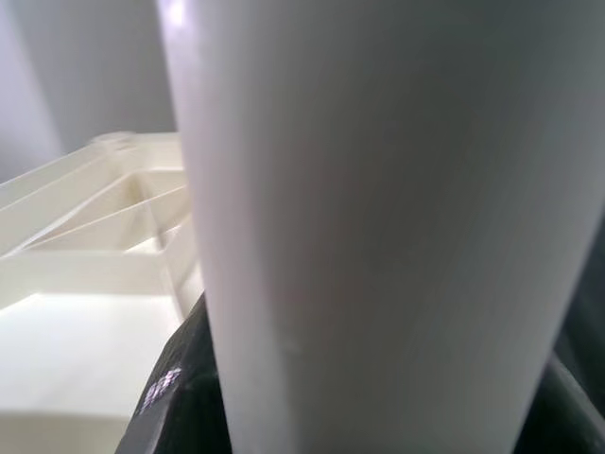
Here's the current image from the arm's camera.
Query: Taking 3 centimetres as the threshold, is the spot at column 245, row 138 beyond it from the camera? Yes or no?
Result: yes
Query: depth of the spot at column 259, row 223
Result: About 5 centimetres from the camera.
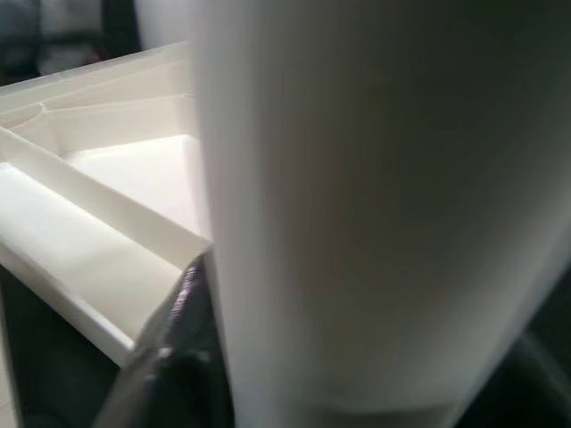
Query: Taking 10 centimetres as the threshold, is the spot at column 260, row 62 beyond it from the camera? Yes or no?
Result: no
Query: depth of the spot at column 304, row 188
Result: About 6 centimetres from the camera.
